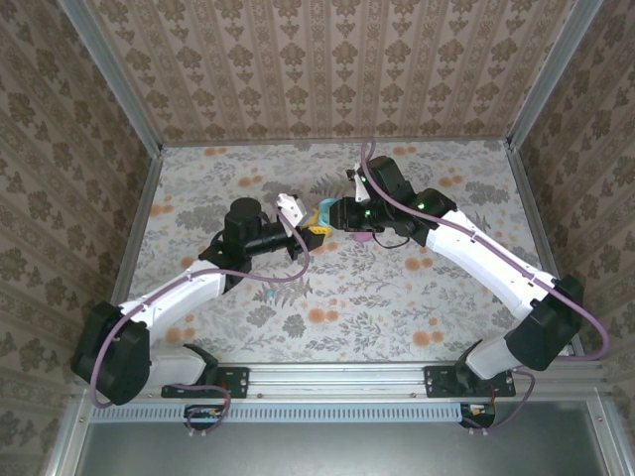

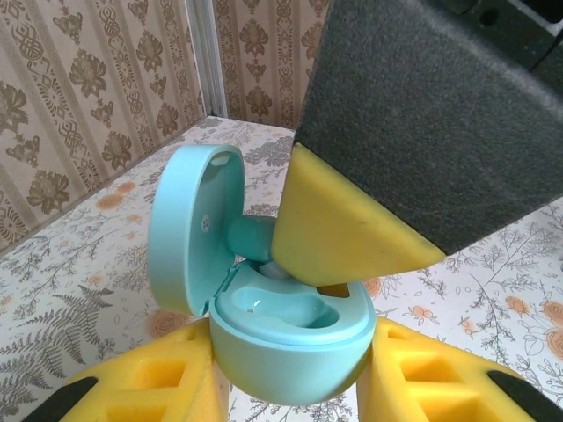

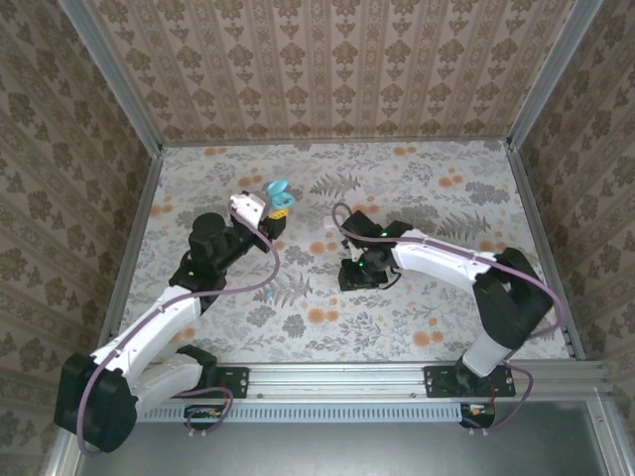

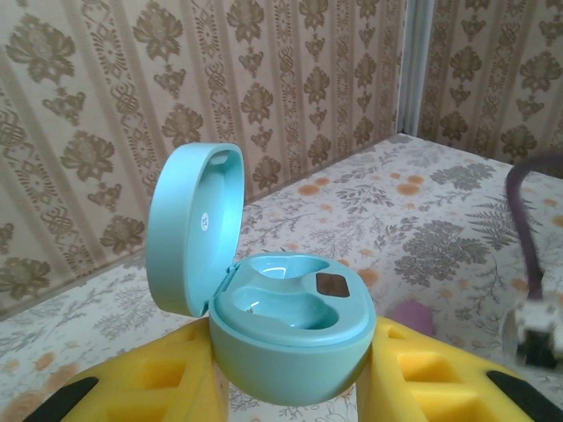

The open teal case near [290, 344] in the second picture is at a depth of 0.065 meters.
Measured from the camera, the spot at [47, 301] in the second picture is 0.390 meters away.
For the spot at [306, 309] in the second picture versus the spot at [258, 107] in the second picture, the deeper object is the spot at [258, 107] in the second picture.
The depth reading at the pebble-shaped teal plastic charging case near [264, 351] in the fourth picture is 0.065 meters.
